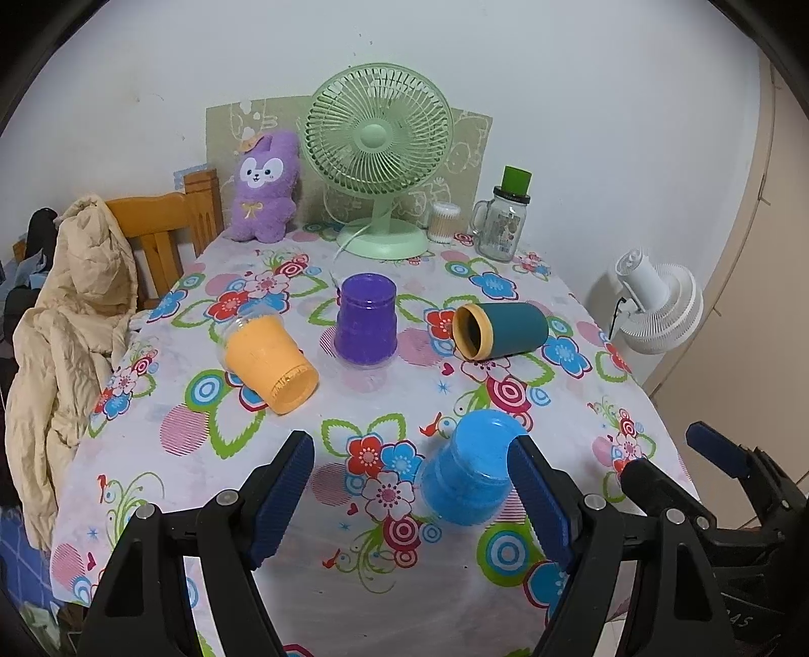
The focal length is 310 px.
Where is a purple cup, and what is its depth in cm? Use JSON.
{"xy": [366, 318], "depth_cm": 28.8}
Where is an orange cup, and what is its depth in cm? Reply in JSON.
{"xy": [257, 349], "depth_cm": 24.3}
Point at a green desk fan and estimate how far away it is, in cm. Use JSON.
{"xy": [377, 126], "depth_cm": 33.0}
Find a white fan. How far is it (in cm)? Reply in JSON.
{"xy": [667, 295], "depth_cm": 59.5}
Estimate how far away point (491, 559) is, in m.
0.193
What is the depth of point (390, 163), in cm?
37.6
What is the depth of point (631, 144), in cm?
50.8
